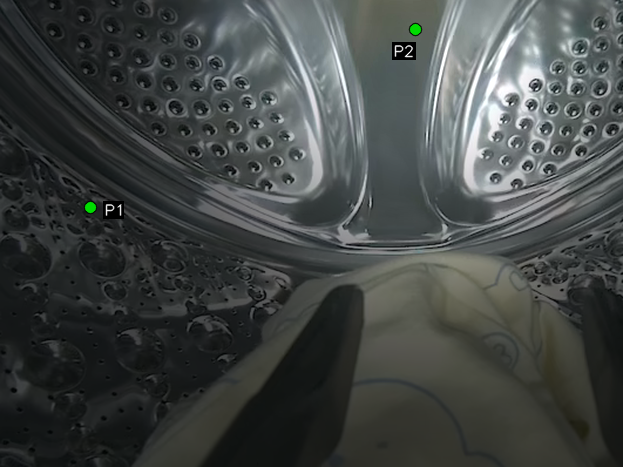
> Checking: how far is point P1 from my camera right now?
37 centimetres
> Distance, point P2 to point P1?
21 centimetres
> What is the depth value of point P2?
32 centimetres
